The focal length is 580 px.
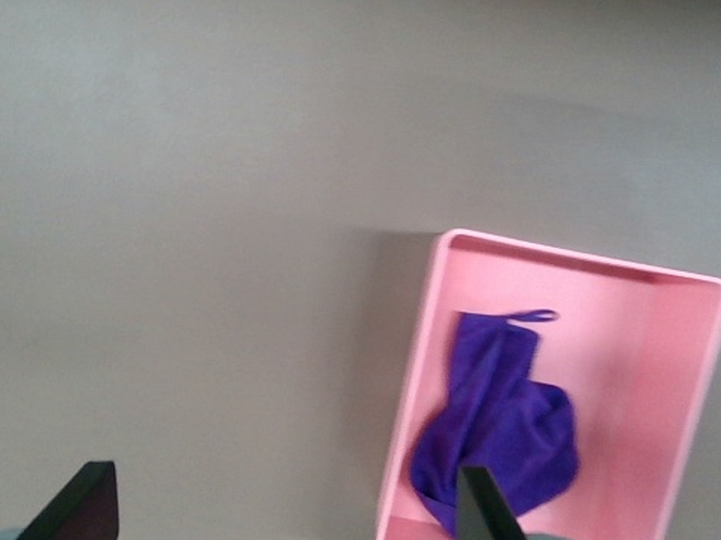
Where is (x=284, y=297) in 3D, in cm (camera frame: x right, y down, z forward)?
(-7.6, 2.7, 57.0)

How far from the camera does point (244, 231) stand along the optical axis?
1.840 feet

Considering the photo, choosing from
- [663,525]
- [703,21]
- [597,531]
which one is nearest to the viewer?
[663,525]

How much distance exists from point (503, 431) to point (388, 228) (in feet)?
0.749

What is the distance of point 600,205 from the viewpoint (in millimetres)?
565

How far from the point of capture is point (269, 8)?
53.5 centimetres

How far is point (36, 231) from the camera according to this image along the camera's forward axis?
1.831 feet

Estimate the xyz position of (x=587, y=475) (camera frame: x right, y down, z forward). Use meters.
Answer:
(0.231, 0.210, 0.600)

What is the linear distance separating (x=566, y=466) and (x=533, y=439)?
4.9 cm

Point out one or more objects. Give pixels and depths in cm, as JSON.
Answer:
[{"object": "cloth", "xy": [496, 422], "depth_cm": 57.6}, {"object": "bin", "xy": [665, 402], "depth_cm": 52.9}]

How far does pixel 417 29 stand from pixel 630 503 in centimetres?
48.7

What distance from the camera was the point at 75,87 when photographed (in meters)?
0.541

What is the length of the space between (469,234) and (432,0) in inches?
9.01

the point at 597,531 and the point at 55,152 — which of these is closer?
the point at 55,152

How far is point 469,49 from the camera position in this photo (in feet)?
1.785

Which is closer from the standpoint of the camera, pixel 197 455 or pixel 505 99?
pixel 505 99

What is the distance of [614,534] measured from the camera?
564 mm

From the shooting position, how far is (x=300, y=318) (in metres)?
0.574
